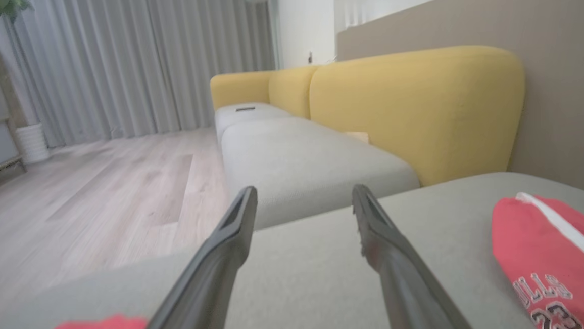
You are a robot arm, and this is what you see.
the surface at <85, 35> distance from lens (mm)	2882
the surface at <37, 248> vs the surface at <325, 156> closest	surface at <325, 156>
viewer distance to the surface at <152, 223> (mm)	1206
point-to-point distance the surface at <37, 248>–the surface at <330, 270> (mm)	1422
